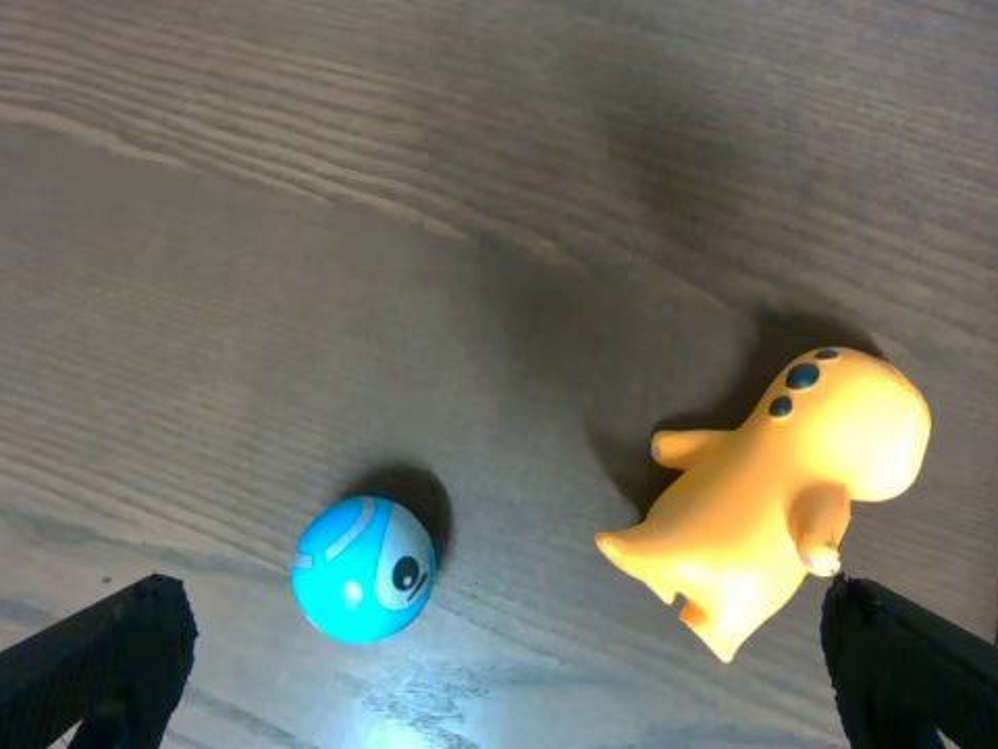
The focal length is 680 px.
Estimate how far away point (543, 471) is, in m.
0.322
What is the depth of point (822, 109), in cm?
35.1
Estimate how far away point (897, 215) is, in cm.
33.8
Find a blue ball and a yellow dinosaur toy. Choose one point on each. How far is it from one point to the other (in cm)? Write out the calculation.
Blue ball: pixel (362, 569), depth ≈ 26.0 cm
Yellow dinosaur toy: pixel (741, 529), depth ≈ 25.6 cm
Offset across the image ≈ 14.5 cm
Depth offset = 26.0 - 25.6 = 0.4 cm
Straight-line distance = sqrt(offset across the image^2 + depth offset^2) = sqrt(14.5^2 + 0.4^2) = 14.5 cm
